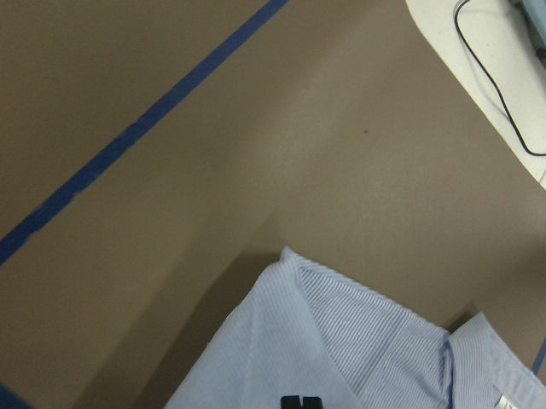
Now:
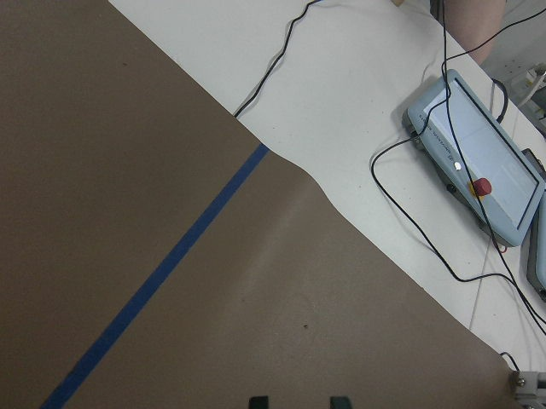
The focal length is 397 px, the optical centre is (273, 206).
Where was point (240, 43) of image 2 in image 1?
out of view
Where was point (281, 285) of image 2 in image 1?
[347, 86]
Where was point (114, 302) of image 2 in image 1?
[183, 63]
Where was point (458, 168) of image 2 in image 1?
out of view
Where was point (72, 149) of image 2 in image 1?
out of view
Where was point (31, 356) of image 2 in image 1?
[106, 92]
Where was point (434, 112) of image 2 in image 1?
out of view
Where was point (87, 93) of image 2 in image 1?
out of view
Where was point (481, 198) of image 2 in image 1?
out of view
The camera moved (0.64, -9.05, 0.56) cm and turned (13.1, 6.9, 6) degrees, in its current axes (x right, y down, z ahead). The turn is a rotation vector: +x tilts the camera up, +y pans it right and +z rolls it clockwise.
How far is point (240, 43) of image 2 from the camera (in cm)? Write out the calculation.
Same point in image 1: out of view, so can't triangulate
Estimated depth ≈ 55.4 cm
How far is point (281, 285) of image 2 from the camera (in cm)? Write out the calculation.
Same point in image 1: (347, 86)
Lens distortion: small
Corrected for the turn = (347, 86) rotated by (-13.1, -6.9, -6) degrees = (289, 177)
Parallax in y = 177 − 285 = -108 px
Pixels from centre = 177 − 206 = -29 px
Depth = (focal length × move down − pixels from centre × move ahead) / parallax = (397 × (-9.05) − (-29) × 0.56) / (-108) = (-3592.85 − (-16.24)) / (-108) = -3576.61 / (-108) = 33.1 cm
